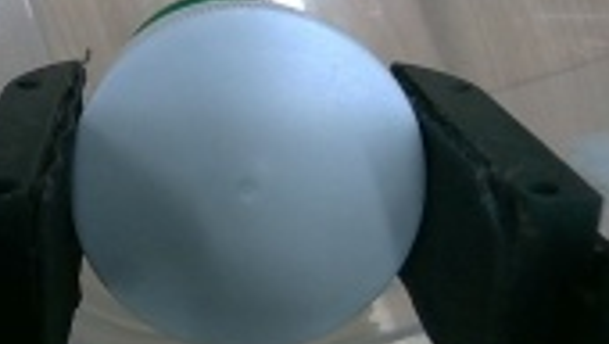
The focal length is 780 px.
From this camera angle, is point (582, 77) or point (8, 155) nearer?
point (8, 155)

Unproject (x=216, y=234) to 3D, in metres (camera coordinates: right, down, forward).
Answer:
(-0.010, 0.007, 0.087)

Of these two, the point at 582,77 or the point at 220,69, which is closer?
the point at 220,69

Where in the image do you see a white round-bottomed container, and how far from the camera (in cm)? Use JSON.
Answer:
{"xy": [241, 173], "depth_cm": 8.6}

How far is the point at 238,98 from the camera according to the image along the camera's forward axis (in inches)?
3.34

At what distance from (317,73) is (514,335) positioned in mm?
32

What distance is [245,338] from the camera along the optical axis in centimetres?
9.0

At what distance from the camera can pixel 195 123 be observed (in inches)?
3.32

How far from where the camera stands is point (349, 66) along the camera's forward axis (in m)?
0.09

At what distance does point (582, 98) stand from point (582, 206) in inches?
6.00

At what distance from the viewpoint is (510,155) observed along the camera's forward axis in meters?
0.08

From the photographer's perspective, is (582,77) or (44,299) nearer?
(44,299)

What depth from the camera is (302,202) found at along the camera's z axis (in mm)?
87

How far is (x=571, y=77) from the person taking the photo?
21.7 cm

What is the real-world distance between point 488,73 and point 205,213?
142 mm

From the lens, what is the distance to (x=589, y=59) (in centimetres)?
21.7

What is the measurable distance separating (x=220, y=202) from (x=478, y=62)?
0.459ft

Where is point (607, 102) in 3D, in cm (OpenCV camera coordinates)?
(7.8, -1.9, 22.1)
